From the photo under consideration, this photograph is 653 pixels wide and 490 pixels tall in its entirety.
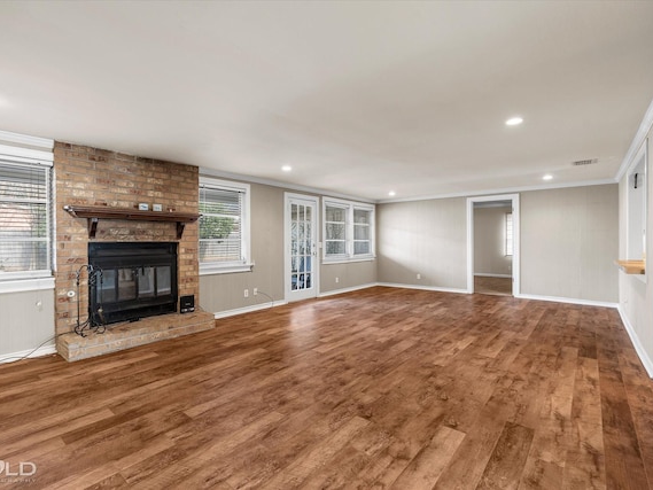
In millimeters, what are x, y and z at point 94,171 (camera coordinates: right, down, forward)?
(-2791, -882, 3927)

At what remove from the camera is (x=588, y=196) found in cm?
616

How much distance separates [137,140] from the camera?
3648 millimetres

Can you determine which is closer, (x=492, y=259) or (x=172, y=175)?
(x=172, y=175)

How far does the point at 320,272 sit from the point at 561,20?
235 inches

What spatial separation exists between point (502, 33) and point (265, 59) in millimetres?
1357

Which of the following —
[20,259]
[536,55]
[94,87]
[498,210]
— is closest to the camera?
[536,55]

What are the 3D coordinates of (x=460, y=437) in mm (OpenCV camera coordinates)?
(833, 1198, 2040)

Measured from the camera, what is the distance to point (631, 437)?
2.04 metres

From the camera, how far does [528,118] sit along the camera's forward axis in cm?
304

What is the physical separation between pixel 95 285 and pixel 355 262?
5.50 meters

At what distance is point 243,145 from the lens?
3.82 meters

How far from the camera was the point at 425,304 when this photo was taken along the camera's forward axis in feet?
20.5

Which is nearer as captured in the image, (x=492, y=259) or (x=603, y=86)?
(x=603, y=86)

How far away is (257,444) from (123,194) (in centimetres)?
361

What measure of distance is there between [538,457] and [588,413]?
2.65 ft

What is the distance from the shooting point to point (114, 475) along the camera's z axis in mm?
1711

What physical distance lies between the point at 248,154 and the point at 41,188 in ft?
7.66

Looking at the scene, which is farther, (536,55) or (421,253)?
(421,253)

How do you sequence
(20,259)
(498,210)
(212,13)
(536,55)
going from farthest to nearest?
(498,210) > (20,259) > (536,55) > (212,13)

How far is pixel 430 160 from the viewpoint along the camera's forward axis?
4.56 metres

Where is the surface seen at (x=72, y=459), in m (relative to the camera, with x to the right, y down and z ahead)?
(-1.44, 1.22, 1.85)

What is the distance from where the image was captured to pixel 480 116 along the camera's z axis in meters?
2.98
